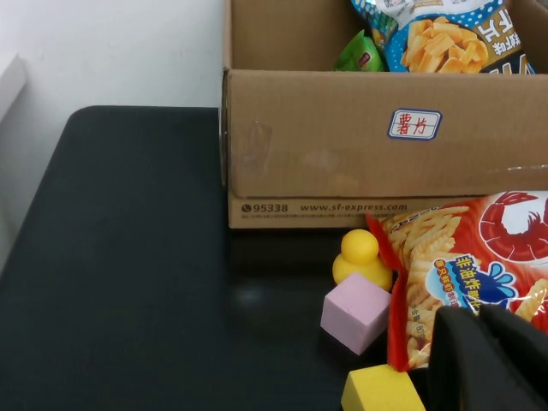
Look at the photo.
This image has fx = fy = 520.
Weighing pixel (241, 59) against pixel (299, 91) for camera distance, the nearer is pixel (299, 91).
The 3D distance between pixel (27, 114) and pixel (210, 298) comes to 367 mm.
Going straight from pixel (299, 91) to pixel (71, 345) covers 239 mm.
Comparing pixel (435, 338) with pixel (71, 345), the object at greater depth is pixel (71, 345).
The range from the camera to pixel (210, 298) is 399 mm.
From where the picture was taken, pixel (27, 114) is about 611 mm away.
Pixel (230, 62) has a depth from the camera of 395 mm.
